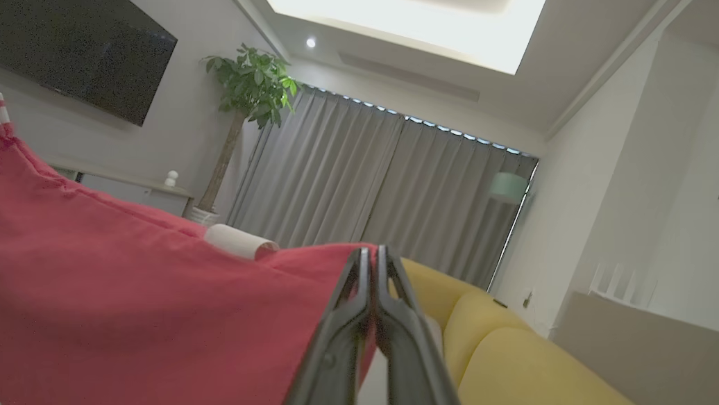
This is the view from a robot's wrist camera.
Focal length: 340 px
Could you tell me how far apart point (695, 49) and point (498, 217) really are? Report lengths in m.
2.08 metres
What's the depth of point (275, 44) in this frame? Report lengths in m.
3.85 metres
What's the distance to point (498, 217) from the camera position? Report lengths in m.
3.36 metres
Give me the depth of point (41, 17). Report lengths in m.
1.83 metres
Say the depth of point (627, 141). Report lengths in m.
1.46 metres
